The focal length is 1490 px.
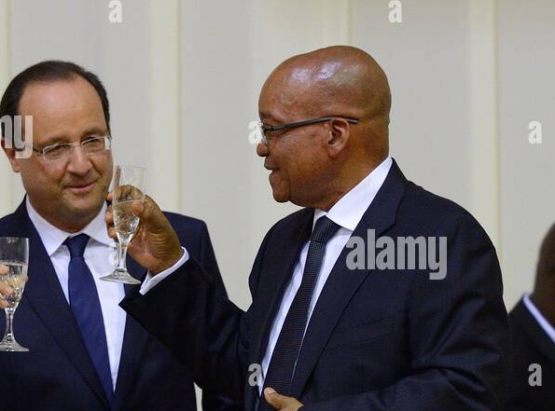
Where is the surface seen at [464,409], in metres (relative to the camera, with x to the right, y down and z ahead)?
(0.33, 0.36, 2.63)

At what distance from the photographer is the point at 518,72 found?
5.10 m

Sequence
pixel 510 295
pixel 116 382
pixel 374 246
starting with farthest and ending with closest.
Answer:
pixel 510 295
pixel 116 382
pixel 374 246

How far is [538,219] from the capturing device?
501cm

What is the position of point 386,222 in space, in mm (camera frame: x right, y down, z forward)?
(209, 32, 2855)

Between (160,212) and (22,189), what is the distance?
7.59 ft

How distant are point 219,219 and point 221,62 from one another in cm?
53

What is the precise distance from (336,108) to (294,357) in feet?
1.62

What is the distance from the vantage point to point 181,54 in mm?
5118

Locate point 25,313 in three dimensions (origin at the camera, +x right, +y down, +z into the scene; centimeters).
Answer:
(-57, 25, 343)

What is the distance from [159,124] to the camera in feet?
16.7

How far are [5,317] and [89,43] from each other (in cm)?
191

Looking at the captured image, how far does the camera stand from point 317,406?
2661 mm

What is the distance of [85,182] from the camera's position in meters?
3.48

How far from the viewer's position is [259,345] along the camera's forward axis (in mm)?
2907

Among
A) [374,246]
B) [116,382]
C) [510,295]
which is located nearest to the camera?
[374,246]

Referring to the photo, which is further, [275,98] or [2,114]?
[2,114]

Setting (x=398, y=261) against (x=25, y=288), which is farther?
(x=25, y=288)

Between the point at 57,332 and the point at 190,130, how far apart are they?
5.93 feet

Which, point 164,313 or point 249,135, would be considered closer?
point 164,313

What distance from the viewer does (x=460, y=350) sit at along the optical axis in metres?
2.69

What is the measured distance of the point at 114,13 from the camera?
5.12 m

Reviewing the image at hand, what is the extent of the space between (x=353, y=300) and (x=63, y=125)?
1.03 m
